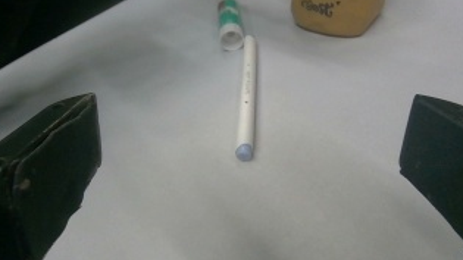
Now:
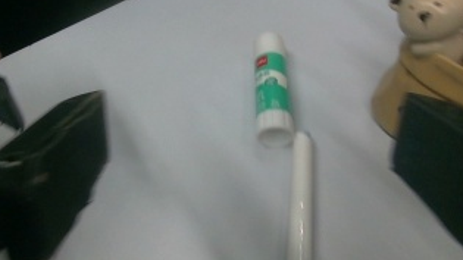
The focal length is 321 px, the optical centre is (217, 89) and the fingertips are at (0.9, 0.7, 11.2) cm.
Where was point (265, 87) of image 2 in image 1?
[223, 15]
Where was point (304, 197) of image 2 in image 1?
[250, 70]
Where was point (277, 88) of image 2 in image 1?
[230, 14]
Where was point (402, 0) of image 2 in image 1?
out of view
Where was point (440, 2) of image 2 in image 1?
out of view
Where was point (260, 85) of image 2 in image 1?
[221, 16]
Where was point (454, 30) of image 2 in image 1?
out of view
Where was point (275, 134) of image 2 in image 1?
[231, 38]
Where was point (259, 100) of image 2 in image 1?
[220, 23]
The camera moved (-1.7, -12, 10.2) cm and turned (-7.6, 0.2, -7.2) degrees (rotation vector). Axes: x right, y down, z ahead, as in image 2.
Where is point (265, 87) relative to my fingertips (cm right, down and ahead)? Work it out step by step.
In image 1: (223, 15)
Lens distortion: small
Without the rotation = (223, 15) rotated by (7.6, -0.2, 7.2) degrees = (234, -30)
Parallax in y = -30 - 87 = -117 px
Pixels from centre = -30 - 89 = -119 px
Depth = (focal length * move down - pixels from centre * move ahead) / parallax = (321 * (-12) - (-119) * 10.2) / (-117) = (-3852 - (-1213.8)) / (-117) = -2638.2 / (-117) = 22.5 cm
Right of the camera = (x - centre x) * depth / focal length = (265 - 217) * 22.5 / 321 = 3.4 cm
Down from the camera = (y - centre y) * depth / focal length = (87 - 89) * 22.5 / 321 = -0.1 cm
Offset = (right, down, depth) - fingertips = (3.4, -0.1, 22.5) - (0.9, 0.7, 11.2) = (2.5, -0.8, 11.3) cm
Is that point where the fingertips would close? no
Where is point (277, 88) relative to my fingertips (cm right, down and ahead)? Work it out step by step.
In image 1: (230, 14)
Lens distortion: small
Without the rotation = (230, 14) rotated by (7.6, -0.2, 7.2) degrees = (242, -30)
Parallax in y = -30 - 88 = -118 px
Pixels from centre = -30 - 89 = -119 px
Depth = (focal length * move down - pixels from centre * move ahead) / parallax = (321 * (-12) - (-119) * 10.2) / (-118) = (-3852 - (-1213.8)) / (-118) = -2638.2 / (-118) = 22.4 cm
Right of the camera = (x - centre x) * depth / focal length = (277 - 217) * 22.4 / 321 = 4.2 cm
Down from the camera = (y - centre y) * depth / focal length = (88 - 89) * 22.4 / 321 = -0.1 cm
Offset = (right, down, depth) - fingertips = (4.2, -0.1, 22.4) - (0.9, 0.7, 11.2) = (3.3, -0.8, 11.2) cm
Is that point where the fingertips would close? no
